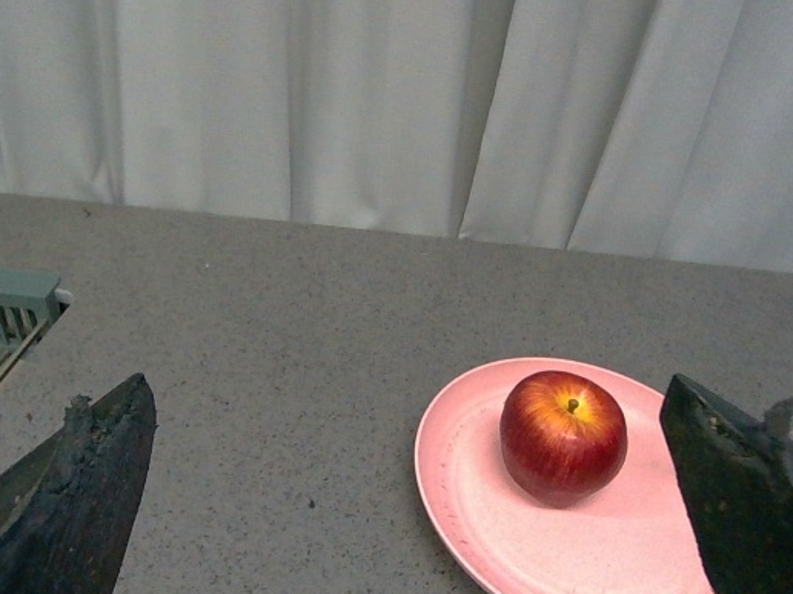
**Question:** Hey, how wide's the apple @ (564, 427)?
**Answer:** Around 8.1 cm.

